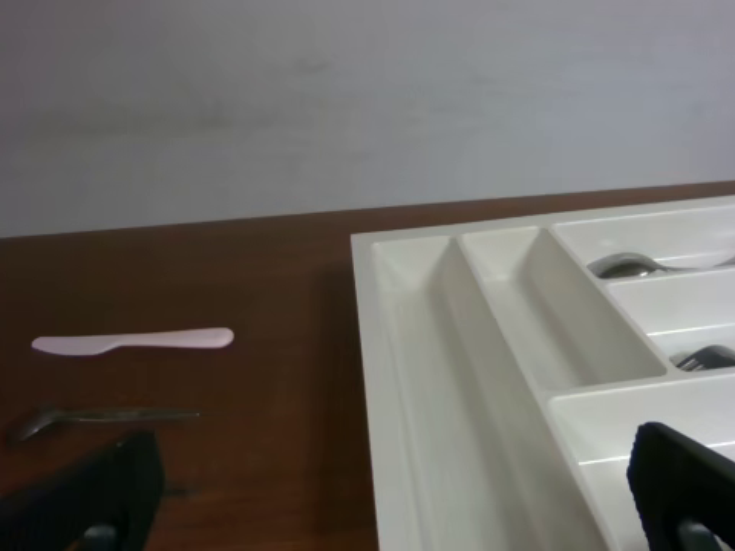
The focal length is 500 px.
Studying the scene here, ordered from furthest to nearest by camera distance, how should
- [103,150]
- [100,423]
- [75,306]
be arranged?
1. [103,150]
2. [75,306]
3. [100,423]

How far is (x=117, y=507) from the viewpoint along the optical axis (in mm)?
84

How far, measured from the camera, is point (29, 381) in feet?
1.27

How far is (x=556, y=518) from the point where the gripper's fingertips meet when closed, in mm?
188

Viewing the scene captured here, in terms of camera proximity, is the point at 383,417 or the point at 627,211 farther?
the point at 627,211

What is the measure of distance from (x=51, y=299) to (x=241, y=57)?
1.005ft

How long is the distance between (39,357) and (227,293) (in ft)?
0.51

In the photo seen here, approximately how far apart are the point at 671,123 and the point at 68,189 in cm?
71.3

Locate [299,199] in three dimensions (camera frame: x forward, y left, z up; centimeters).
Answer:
(60.5, 8.1, 9.1)

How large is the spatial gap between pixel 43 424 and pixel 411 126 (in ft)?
1.44

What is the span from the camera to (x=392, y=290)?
443 millimetres

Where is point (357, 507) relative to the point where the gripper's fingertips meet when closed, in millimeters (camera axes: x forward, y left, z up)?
(175, 10, -92)

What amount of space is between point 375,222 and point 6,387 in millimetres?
368

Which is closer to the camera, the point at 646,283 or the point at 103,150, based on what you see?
the point at 646,283

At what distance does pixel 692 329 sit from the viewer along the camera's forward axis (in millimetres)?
364

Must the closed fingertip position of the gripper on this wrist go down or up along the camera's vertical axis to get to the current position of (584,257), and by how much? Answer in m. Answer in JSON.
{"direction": "up", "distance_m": 0.050}

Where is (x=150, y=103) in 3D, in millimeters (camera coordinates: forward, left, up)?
(551, 233, 186)

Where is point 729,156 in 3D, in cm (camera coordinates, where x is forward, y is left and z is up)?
(58.5, -45.0, 14.8)

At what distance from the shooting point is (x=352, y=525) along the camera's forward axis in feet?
0.86

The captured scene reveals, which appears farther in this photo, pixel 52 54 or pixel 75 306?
pixel 52 54

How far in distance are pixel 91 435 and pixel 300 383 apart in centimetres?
13.8

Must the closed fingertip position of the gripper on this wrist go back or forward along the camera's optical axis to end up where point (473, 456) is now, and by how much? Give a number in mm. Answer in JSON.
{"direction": "forward", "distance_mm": 198}

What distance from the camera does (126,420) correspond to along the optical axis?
344mm

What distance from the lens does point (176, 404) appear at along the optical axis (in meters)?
0.35

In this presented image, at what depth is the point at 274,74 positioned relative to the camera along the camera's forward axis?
0.54 m

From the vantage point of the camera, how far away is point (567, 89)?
54.8 centimetres

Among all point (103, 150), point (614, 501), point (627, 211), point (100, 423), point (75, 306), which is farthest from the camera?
point (103, 150)
